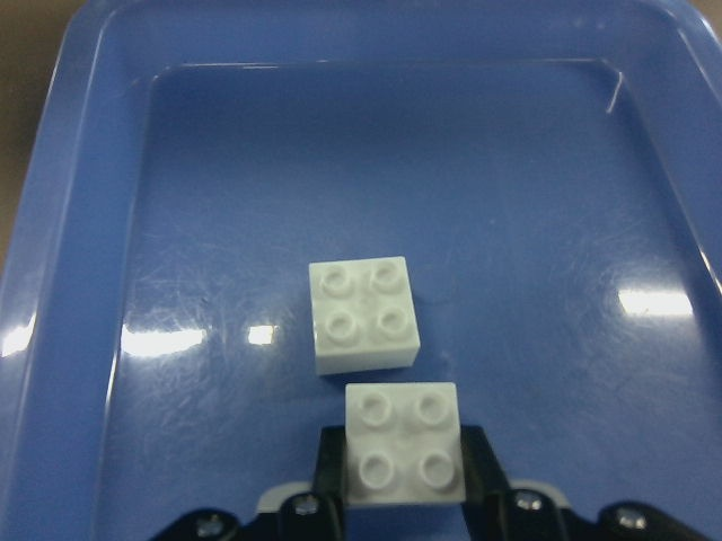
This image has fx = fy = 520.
- Tell me the distance from the viewpoint to the white four-stud block @ x=362, y=304. Report lengths in millimetres. Roughly is fine.
- approx. 163 mm
- the white four-stud block @ x=362, y=304 how wide
Report lengths in millimetres. Roughly is fine.
- approx. 31 mm
- Distance, the blue tray @ x=525, y=147 to the white four-stud block @ x=362, y=304 (millimetres)? Roughly is fine.
- approx. 111 mm
